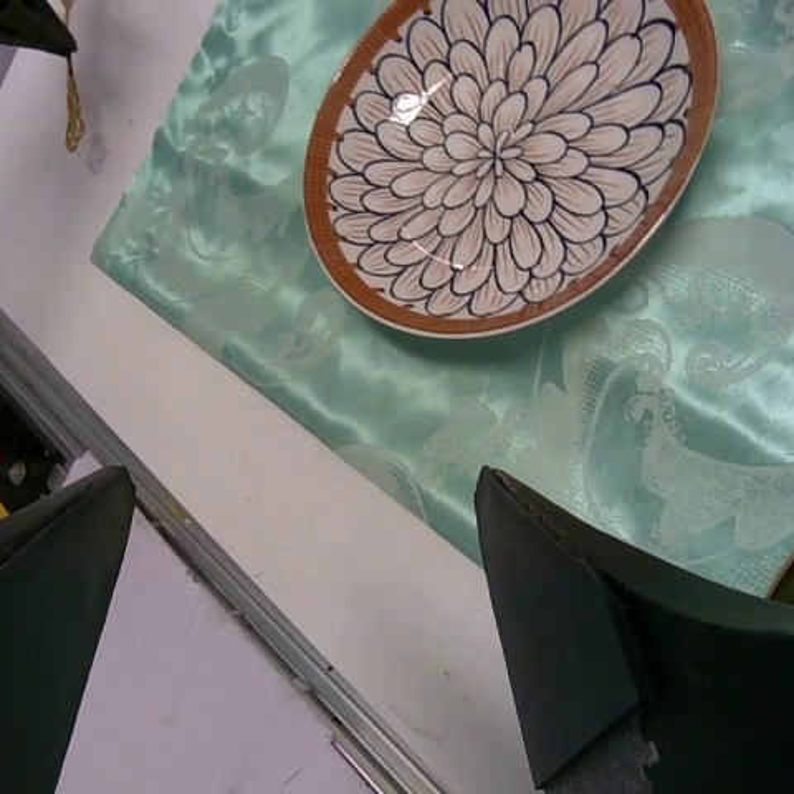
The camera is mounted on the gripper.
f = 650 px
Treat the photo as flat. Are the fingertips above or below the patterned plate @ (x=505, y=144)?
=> below
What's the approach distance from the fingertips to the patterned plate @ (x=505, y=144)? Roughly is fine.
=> 23 centimetres
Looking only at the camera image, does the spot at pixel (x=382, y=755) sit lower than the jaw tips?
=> yes
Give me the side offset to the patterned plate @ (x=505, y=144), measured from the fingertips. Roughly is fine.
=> 9 centimetres to the right
